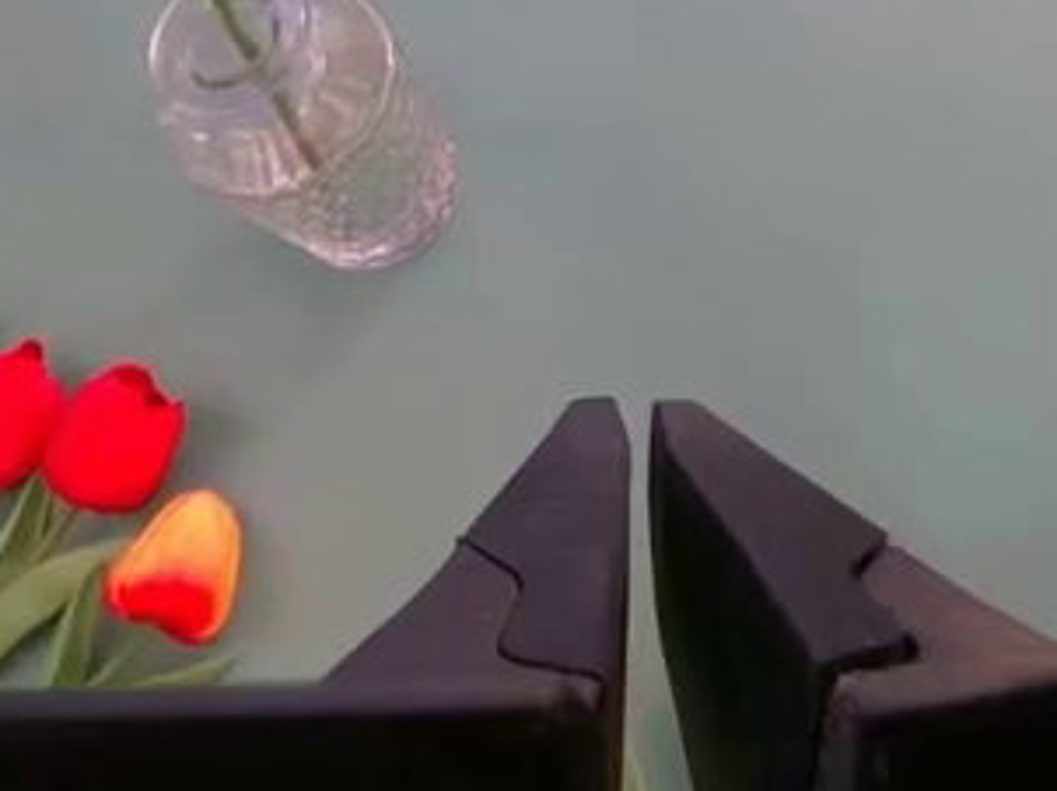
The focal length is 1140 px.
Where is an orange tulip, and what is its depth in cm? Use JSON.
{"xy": [169, 579], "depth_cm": 32.0}
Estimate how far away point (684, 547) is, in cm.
8.8
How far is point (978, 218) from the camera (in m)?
0.323
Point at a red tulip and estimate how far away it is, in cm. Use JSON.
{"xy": [117, 439], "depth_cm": 34.2}
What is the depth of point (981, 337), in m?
0.311
